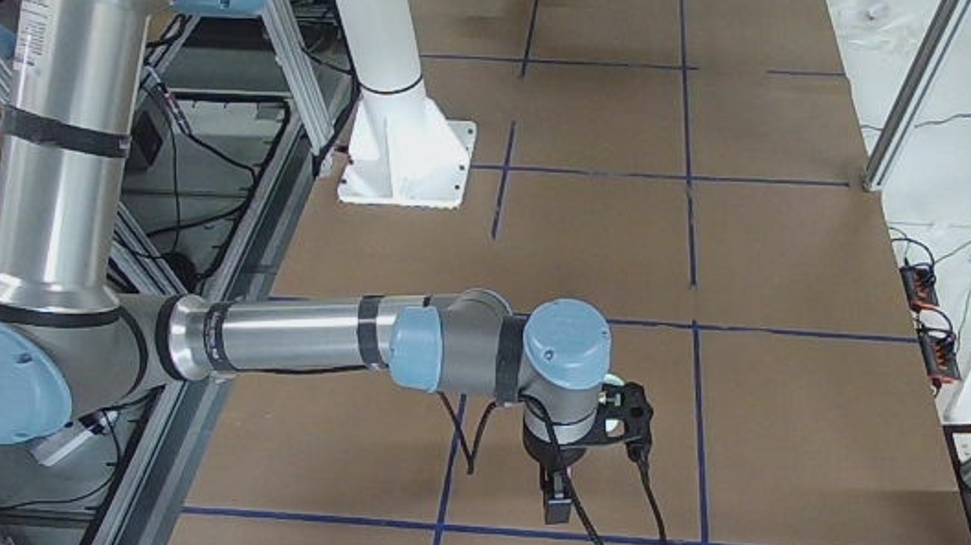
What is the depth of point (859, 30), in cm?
195.2
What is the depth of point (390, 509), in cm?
103.9
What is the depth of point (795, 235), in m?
1.379
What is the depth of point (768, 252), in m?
1.346
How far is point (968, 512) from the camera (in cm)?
105.4
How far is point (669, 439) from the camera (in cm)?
111.3
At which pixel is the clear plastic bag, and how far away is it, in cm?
(878, 22), 195.2 cm
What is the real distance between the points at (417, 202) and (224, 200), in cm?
140.8
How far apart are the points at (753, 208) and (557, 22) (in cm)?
81.7
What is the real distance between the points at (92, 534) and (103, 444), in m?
0.255
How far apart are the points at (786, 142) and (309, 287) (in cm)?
107.7
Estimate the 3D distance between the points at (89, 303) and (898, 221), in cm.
152.2
